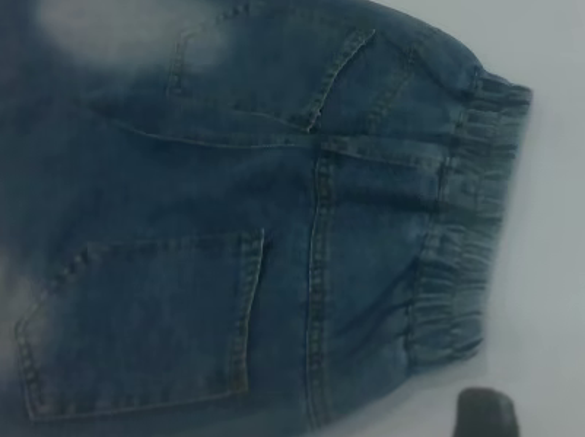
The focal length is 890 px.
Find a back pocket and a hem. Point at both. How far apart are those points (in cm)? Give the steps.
Back pocket: pixel (140, 327), depth ≈ 48.9 cm
Hem: pixel (458, 254), depth ≈ 52.5 cm
Offset in the image plane ≈ 18.1 cm
Depth offset = 52.5 - 48.9 = 3.6 cm
Straight-line distance = √(offset in the image plane² + depth offset²) = √(18.1² + 3.6²) = 18.5 cm
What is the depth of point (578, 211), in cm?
55.2
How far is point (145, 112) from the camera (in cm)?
60.2
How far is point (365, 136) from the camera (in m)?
0.587
